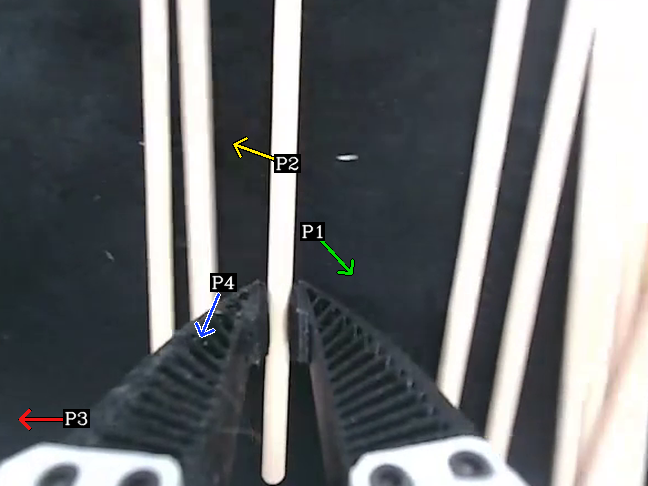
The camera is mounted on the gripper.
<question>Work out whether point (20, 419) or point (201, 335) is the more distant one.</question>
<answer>point (20, 419)</answer>
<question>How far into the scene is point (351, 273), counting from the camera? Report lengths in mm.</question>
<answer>136</answer>
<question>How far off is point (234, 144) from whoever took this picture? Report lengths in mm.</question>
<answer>128</answer>
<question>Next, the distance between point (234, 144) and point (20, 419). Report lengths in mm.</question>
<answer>100</answer>
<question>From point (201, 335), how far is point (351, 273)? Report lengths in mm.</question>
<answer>46</answer>
